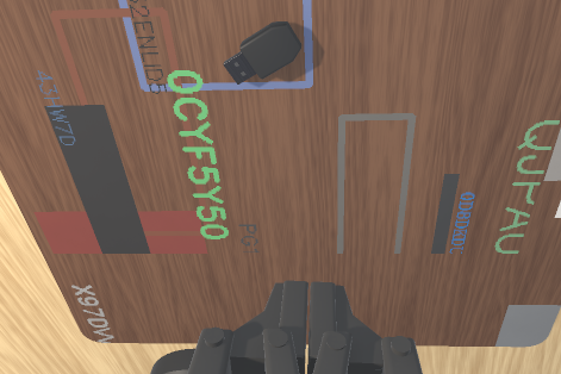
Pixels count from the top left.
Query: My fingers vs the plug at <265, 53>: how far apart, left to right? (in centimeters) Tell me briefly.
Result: For the plug at <265, 53>: 2.3 cm left.
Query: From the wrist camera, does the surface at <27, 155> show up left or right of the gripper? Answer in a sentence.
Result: The answer is left.
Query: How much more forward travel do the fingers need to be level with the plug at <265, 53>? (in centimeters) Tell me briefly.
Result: Close to 11.0 cm.
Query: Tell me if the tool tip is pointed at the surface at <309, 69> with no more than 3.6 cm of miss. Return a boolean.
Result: True
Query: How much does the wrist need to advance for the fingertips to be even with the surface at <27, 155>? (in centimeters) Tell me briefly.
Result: Approximately 12.2 cm.
